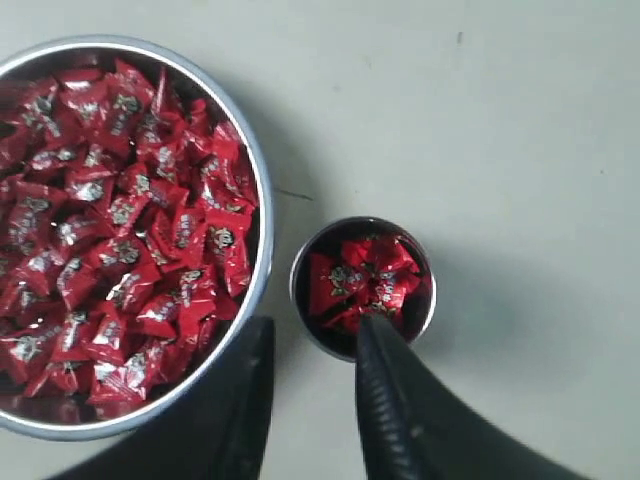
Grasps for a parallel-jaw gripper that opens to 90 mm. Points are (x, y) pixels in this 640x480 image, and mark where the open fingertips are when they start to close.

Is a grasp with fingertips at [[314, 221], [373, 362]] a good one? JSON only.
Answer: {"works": true}

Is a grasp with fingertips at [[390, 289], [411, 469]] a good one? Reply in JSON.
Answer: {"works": false, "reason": "slips"}

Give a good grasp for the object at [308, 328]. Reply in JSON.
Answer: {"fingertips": [[356, 206], [371, 369]]}

